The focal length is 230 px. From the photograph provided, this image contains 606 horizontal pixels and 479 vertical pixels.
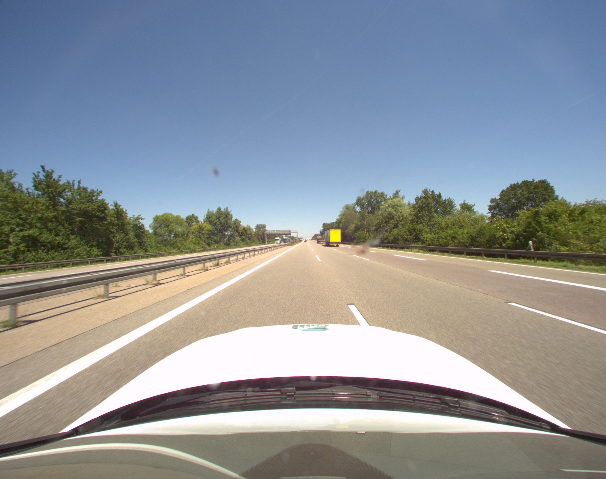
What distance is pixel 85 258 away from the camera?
1087 inches

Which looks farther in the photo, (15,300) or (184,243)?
(184,243)

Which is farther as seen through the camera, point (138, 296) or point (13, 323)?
point (138, 296)

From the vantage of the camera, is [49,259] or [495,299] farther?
[49,259]

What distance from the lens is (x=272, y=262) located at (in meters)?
16.2

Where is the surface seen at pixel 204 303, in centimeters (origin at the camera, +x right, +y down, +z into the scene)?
(-254, 160, 560)

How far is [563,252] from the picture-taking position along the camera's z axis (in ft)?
43.6

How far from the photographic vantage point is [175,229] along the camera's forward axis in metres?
76.8

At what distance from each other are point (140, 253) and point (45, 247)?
1351 cm

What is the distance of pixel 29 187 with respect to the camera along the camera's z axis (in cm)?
2374

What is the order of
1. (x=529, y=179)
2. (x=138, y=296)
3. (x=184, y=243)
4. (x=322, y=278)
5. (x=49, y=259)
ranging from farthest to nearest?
(x=529, y=179), (x=184, y=243), (x=49, y=259), (x=322, y=278), (x=138, y=296)

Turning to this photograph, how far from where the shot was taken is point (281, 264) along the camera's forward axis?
48.0 feet

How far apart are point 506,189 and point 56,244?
352 ft

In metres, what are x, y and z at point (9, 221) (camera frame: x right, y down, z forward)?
(-28.90, -1.55, 21.98)

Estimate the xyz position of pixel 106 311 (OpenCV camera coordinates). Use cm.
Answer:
(-450, 162, 509)

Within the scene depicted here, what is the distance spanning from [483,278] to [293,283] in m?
7.07

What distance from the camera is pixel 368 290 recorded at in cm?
674

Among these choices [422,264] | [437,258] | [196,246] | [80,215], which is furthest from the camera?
[196,246]

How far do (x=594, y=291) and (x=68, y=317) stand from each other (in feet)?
43.5

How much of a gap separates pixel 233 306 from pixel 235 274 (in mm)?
5327

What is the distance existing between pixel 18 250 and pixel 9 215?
12.0ft

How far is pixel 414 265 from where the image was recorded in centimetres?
1296

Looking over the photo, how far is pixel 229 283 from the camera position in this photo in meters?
8.27
